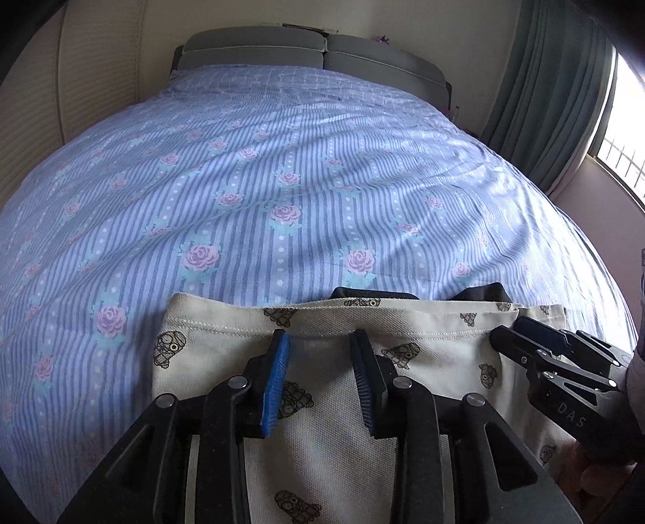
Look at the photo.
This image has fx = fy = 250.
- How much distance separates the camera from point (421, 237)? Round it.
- 8 in
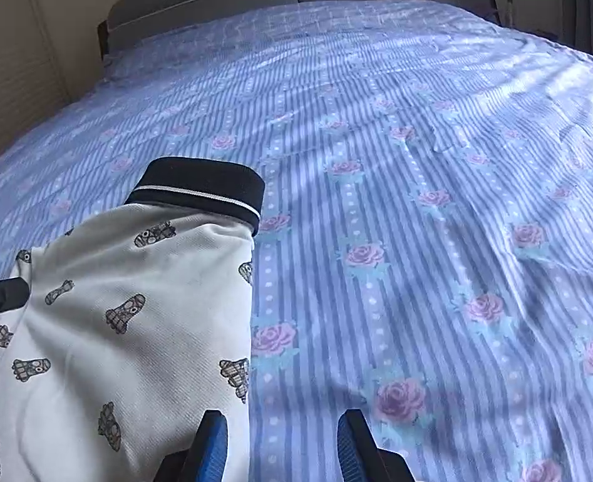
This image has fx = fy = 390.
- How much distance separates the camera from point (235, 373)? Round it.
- 6 in
